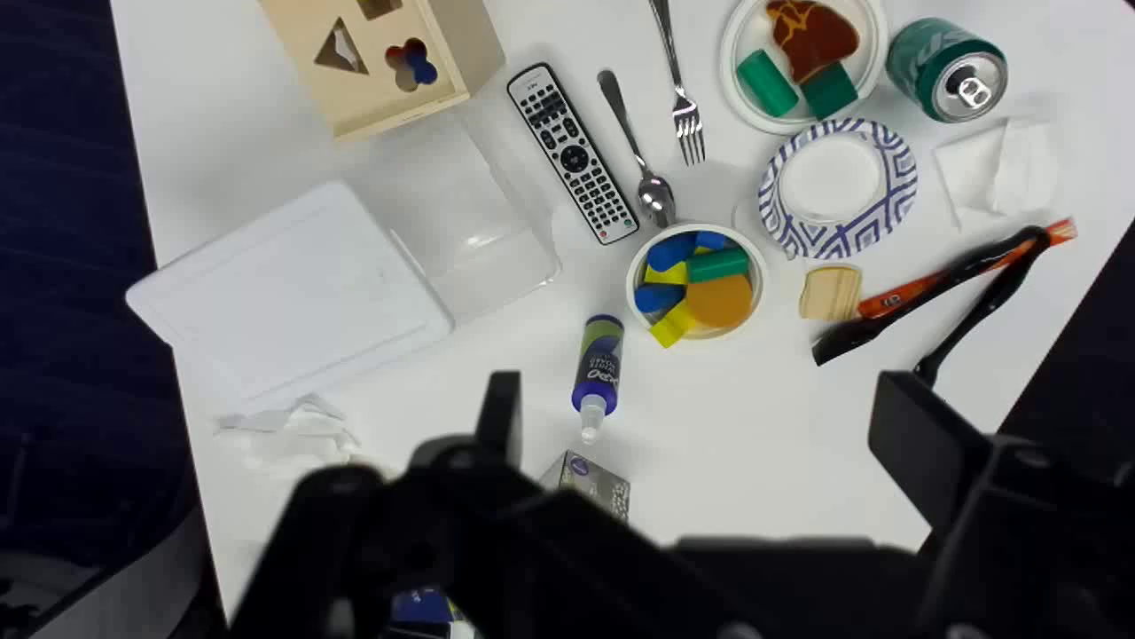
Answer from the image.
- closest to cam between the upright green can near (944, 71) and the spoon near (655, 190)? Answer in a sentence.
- Comparing how far the upright green can near (944, 71) and the spoon near (655, 190) are from the camera, the nearer is the upright green can.
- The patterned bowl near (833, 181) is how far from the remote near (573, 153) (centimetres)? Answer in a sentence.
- The real-world distance between the remote near (573, 153) and the patterned bowl near (833, 181) is approximately 27.6 cm.
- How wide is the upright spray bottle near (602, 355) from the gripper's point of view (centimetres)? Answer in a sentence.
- To fit around the upright spray bottle near (602, 355), the fingers should spread 4.8 cm.
